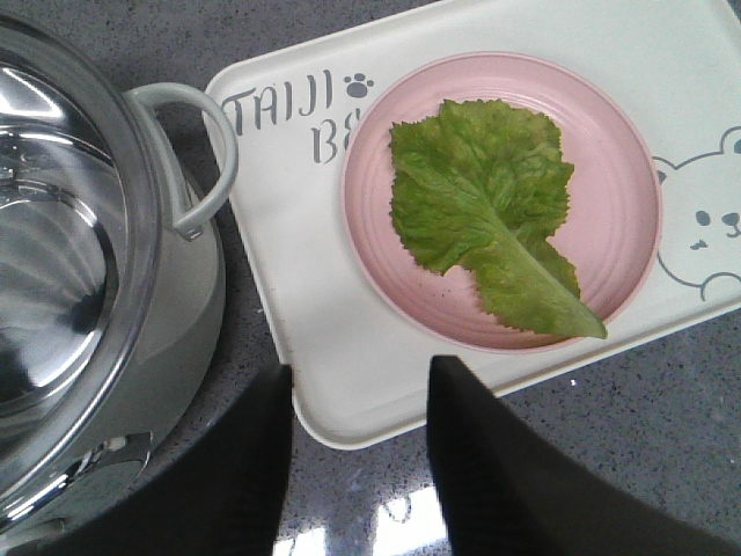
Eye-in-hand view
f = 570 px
In tool terms, how much left/right and up/down until the tool tip points at the tray at <665, 58>? 22.4 cm right; 5.0 cm up.
Need to know: does aligning with the pink plate at <608, 236> require a leftward move of the jaws? No.
Estimate how much forward motion is left before the fingertips come level with the leaf at <479, 202>. Approximately 23.9 cm.
Please say if the leaf at <479, 202> is on the left or right of the tool. Right.
How far must the end effector move forward until its tips are level with the pink plate at <608, 236>? Approximately 24.8 cm.
how far forward must the claw go to be level with the tray at <665, 58> Approximately 32.8 cm.
